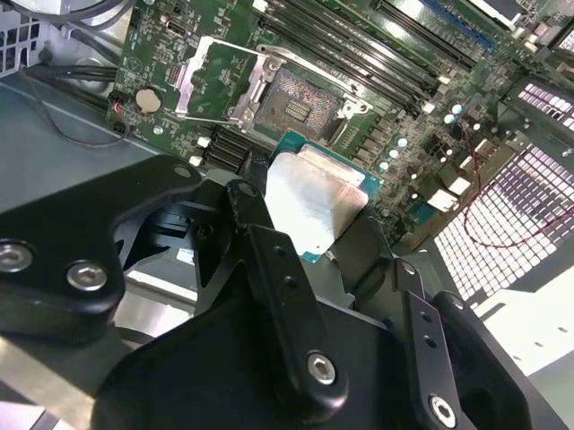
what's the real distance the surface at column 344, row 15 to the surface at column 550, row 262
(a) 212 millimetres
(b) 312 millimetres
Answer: a
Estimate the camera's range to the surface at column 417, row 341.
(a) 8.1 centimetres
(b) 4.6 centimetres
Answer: a
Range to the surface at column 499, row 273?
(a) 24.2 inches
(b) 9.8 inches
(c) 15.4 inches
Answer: b
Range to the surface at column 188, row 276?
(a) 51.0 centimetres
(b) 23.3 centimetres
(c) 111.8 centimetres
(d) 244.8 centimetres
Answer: b
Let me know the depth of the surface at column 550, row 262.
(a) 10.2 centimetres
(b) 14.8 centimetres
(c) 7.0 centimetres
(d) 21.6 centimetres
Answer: d
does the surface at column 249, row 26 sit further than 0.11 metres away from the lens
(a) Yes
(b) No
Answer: a
